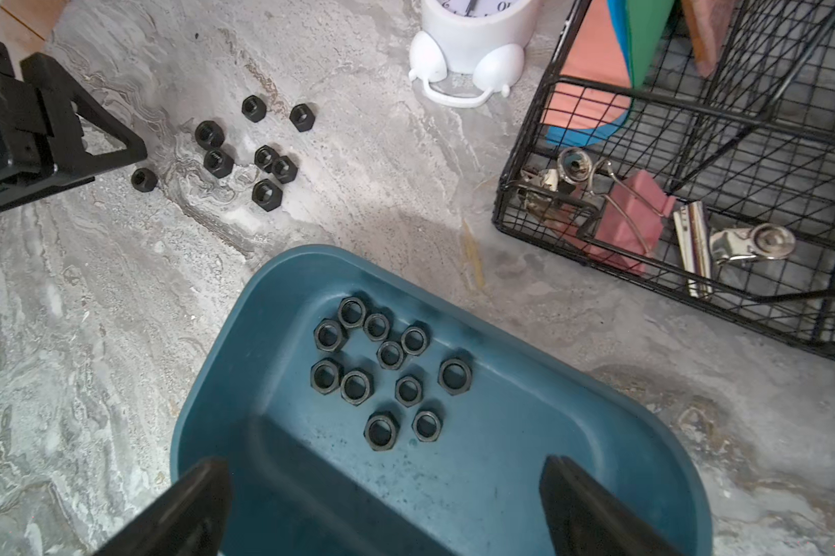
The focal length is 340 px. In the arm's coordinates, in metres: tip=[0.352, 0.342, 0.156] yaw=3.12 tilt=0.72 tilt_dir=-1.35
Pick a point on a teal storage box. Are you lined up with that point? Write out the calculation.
Teal storage box: at (500, 508)
Where the gripper would land if lowered vertically: (432, 414)
Offset right in the image ≈ 0.040 m
Offset up in the image ≈ -0.050 m
Image right, in the arm's axes = (cos(yaw), sin(yaw)) = (cos(3.12), sin(3.12)) = (-1.000, 0.022)
Image up, in the arm's axes = (-sin(yaw), cos(yaw)) = (-0.022, -1.000)
Move = offset right × image right + offset up × image up = 0.040 × (-1.000, 0.022) + (-0.050) × (-0.022, -1.000) = (-0.039, 0.051) m
Goal = tip + move = (0.352, 0.342) + (-0.039, 0.051) = (0.313, 0.393) m
Length of the move = √((-0.039)² + 0.051²) = 0.064 m
Lined up (within 0.02 m)? 0.064 ≥ 0.02, so no
